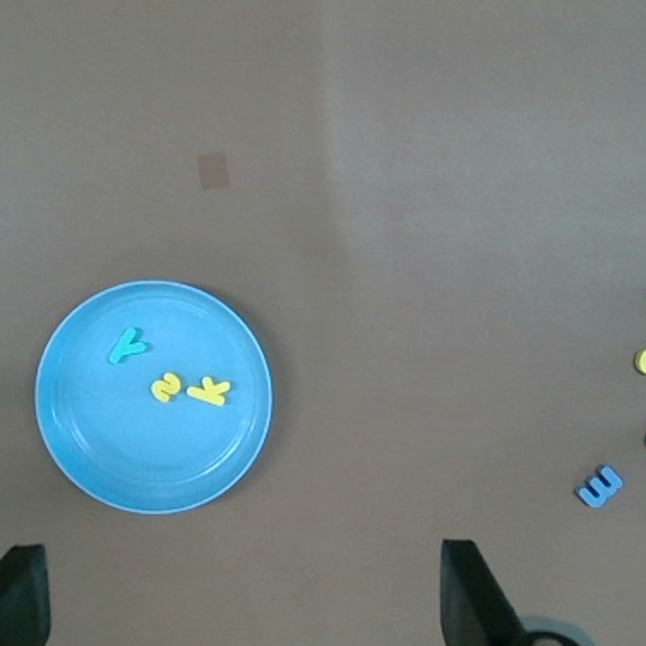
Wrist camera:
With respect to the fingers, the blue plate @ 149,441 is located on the left.
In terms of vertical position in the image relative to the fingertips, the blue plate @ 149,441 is further up.
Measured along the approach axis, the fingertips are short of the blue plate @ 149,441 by 41 centimetres.
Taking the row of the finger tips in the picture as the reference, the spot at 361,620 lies below it.
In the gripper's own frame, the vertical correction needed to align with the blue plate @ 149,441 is 9 centimetres down.
